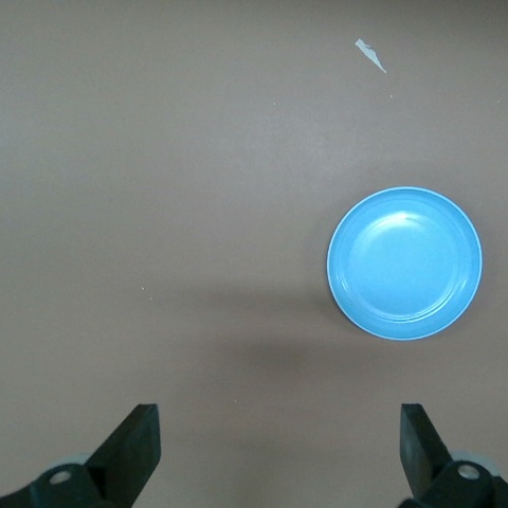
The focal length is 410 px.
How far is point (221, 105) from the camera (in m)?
0.525
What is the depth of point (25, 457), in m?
0.585
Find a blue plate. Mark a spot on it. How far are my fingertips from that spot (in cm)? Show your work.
Where the fingertips would meet: pixel (281, 413), depth ≈ 16.4 cm
Blue plate: pixel (405, 253), depth ≈ 53.3 cm
Ahead = object depth − fingertip depth = 53.3 − 16.4 = 36.9 cm
Right of the fingertips ≈ 13.9 cm
Down from the fingertips ≈ -6.9 cm
Distance = √(ahead² + right² + down²) = √(36.9² + 13.9² + (-6.9)²) = 40.0 cm
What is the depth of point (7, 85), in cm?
52.6
